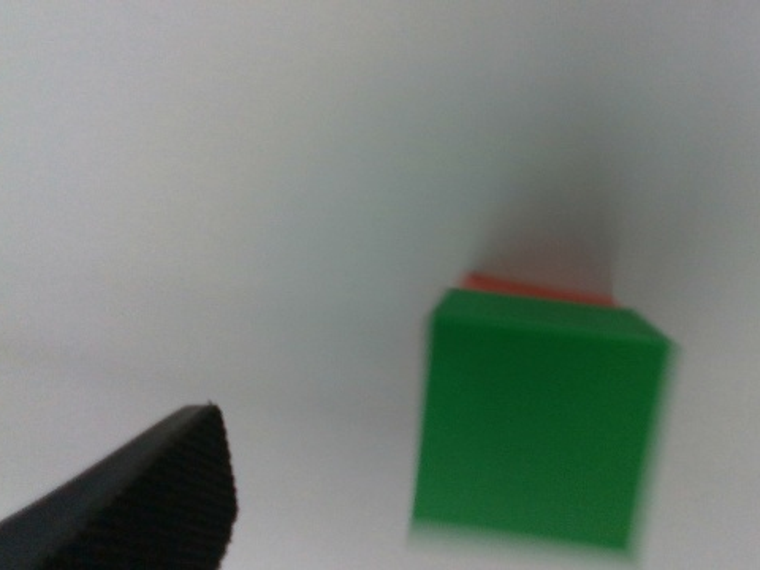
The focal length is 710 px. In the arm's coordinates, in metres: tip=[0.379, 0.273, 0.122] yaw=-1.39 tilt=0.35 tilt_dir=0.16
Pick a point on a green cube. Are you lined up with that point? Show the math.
Green cube: at (545, 366)
Where the gripper would land: (510, 443)
Offset right in the image ≈ 0.007 m
Offset up in the image ≈ 0.016 m
Image right, in the arm's axes = (cos(yaw), sin(yaw)) = (cos(-1.39), sin(-1.39)) = (0.180, -0.984)
Image up, in the arm's axes = (-sin(yaw), cos(yaw)) = (0.984, 0.180)
Move = offset right × image right + offset up × image up = 0.007 × (0.180, -0.984) + 0.016 × (0.984, 0.180) = (0.017, -0.004) m
Target = tip + move = (0.379, 0.273) + (0.017, -0.004) = (0.396, 0.269) m
Distance to move = √(0.017² + (-0.004)²) = 0.017 m
Lined up (within 0.02 m)? 0.017 < 0.02, so yes
